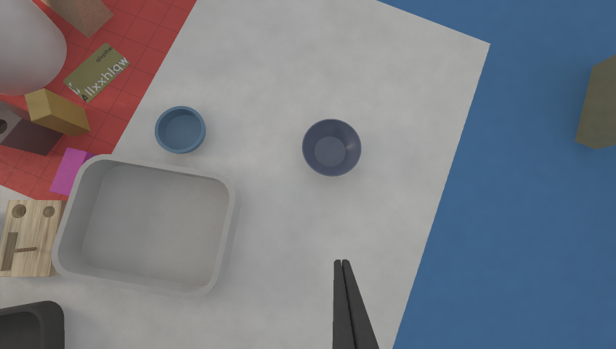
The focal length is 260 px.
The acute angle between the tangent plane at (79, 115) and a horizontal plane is 90°.
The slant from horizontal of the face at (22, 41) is 87°.
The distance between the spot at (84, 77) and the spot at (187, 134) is 18.2 cm.
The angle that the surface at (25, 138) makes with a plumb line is 0°.
